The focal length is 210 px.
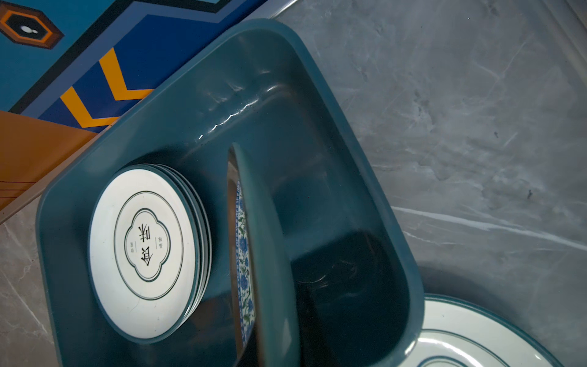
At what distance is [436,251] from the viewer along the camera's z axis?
0.576 ft

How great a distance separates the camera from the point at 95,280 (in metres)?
0.25

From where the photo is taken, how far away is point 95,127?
34.4cm

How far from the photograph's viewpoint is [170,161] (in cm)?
25.9

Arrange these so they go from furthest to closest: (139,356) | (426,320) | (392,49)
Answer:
(139,356), (392,49), (426,320)

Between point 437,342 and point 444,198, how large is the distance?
0.11 m

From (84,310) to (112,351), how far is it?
0.06 metres

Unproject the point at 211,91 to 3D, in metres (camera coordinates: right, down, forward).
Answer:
(-0.073, -0.078, 0.200)

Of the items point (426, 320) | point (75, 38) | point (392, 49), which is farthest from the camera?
point (75, 38)

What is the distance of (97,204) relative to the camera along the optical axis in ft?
0.85

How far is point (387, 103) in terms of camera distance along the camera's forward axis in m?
0.19

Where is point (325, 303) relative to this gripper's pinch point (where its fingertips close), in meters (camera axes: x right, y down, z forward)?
(0.038, 0.060, 0.098)

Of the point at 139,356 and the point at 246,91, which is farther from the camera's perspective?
the point at 139,356

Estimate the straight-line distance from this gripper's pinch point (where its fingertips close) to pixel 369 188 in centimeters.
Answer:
7.5

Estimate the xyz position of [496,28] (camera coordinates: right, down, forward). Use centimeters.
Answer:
(17.3, -11.5, 17.0)

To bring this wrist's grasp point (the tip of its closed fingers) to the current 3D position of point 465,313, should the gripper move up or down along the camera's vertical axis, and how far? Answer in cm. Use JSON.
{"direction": "down", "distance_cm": 4.6}

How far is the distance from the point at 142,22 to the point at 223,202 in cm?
21.1

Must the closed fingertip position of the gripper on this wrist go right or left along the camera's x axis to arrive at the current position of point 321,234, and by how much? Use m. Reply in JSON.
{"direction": "right", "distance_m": 0.035}

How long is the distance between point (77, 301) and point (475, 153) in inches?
17.02

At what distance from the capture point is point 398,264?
0.12m

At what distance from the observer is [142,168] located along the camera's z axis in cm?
23.1

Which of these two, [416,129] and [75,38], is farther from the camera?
[75,38]

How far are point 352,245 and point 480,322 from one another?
10.0 centimetres

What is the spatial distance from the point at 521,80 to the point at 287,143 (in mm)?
196

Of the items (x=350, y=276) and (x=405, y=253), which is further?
(x=350, y=276)

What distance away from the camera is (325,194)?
202 mm

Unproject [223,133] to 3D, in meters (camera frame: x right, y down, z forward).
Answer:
(-0.073, -0.048, 0.240)
